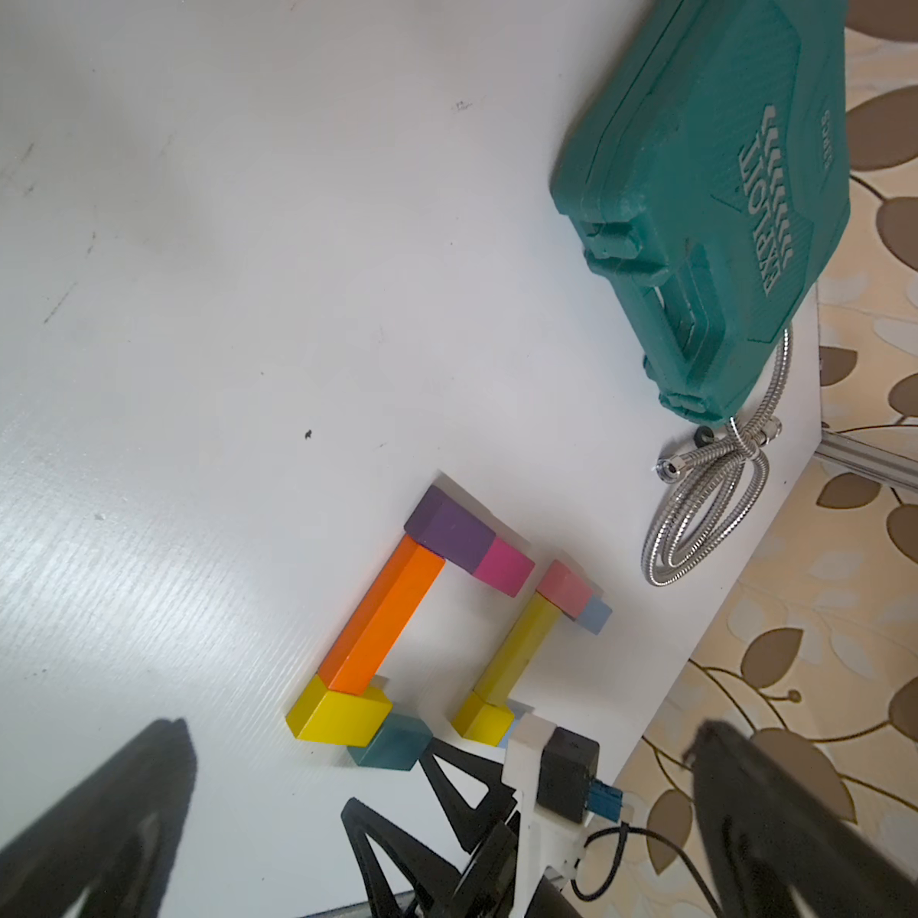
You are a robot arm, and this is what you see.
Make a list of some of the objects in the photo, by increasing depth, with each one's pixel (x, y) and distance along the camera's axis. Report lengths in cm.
green plastic tool case: [707, 181], 25.8 cm
yellow block: [323, 714], 28.3 cm
purple block: [438, 523], 28.5 cm
orange block: [382, 616], 28.5 cm
pink block: [504, 568], 34.0 cm
yellow block: [499, 678], 39.6 cm
pink block: [561, 586], 40.2 cm
metal shower hose: [691, 522], 52.8 cm

